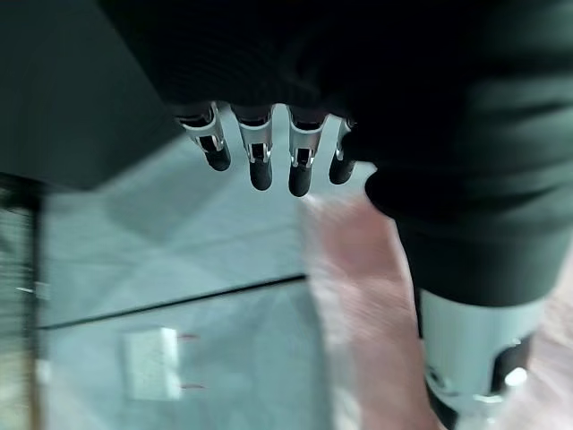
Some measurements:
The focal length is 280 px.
### By how much does the camera's distance to the spot at (163, 376) exceed its distance to the spot at (291, 89)?
About 0.285 m further away.

### Who's closer to the camera, the spot at (20, 318) or the spot at (205, 127)?
The closer one is the spot at (205, 127).

### Can you measure the spot at (266, 93) to the spot at (163, 376)?
Approximately 0.387 m.

### How far does the spot at (266, 93) lie from the point of view of this shot?
0.074 m, roughly.

